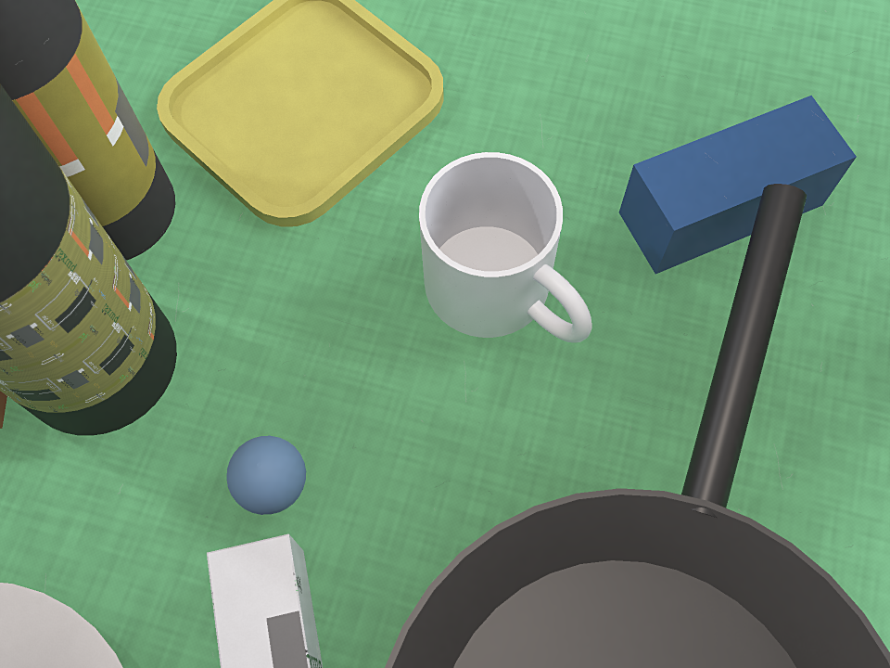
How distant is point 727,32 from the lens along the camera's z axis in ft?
1.974

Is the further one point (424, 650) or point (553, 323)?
point (553, 323)

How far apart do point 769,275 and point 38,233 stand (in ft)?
1.097

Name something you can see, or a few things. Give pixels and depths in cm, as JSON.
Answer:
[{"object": "ball", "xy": [266, 475], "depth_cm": 44.9}, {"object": "tray", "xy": [300, 106], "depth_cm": 58.0}]

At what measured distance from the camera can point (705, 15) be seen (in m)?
0.608

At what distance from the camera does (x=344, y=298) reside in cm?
53.0

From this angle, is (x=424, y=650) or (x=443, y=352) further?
(x=443, y=352)

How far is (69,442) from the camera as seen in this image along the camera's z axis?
498 mm

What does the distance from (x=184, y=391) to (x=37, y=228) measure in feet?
0.568

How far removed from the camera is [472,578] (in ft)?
1.430

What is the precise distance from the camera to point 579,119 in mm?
577

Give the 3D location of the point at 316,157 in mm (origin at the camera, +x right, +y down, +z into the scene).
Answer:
(-79, -108, 565)

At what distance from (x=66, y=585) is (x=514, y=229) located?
30.8 cm

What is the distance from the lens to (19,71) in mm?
393

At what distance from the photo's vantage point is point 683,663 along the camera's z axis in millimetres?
445

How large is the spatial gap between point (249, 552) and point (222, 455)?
0.265 ft

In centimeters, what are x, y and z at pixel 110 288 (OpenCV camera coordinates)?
(-15.2, -2.1, 41.9)

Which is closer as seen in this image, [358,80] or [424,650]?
[424,650]
